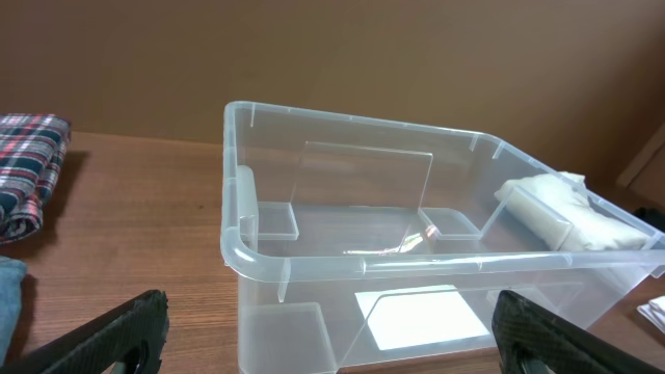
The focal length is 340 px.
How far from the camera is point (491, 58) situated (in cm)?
62.5

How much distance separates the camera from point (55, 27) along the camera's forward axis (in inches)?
17.82

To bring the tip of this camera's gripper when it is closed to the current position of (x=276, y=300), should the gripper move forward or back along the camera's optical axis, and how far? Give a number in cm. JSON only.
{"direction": "forward", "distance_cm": 8.8}

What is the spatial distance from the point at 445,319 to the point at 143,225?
323 mm

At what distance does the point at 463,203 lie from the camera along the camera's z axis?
0.534m

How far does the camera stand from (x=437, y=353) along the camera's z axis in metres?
0.294

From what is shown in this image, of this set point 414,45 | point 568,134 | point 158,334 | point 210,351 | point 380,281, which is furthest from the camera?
point 568,134

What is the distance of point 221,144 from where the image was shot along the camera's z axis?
595 mm

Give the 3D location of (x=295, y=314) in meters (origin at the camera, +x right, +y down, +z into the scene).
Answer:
(-0.023, 0.074, 0.198)

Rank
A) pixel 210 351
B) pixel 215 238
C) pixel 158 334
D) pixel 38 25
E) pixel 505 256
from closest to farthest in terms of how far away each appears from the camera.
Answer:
pixel 158 334 → pixel 505 256 → pixel 210 351 → pixel 215 238 → pixel 38 25

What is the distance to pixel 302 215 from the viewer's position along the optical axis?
0.452 meters

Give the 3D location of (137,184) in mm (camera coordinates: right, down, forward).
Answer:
(-257, -5, 439)

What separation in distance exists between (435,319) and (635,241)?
230 mm

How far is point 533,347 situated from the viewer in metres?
0.077

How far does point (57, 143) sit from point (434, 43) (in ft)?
1.886

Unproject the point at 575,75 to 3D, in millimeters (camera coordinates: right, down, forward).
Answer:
(497, -233, 688)

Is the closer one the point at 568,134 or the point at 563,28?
the point at 563,28

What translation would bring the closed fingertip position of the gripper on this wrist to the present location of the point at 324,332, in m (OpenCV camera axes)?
(-0.005, 0.058, 0.117)

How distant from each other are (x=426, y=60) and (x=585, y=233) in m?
0.381

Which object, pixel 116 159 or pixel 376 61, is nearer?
pixel 116 159

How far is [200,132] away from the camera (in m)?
0.578

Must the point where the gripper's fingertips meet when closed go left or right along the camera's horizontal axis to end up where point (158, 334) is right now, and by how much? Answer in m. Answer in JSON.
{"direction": "left", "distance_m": 0.047}

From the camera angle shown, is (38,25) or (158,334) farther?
(38,25)

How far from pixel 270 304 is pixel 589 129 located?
893mm

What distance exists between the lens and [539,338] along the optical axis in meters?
0.075

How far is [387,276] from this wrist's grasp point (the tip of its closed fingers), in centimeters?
8.9

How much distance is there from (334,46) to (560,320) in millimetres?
545
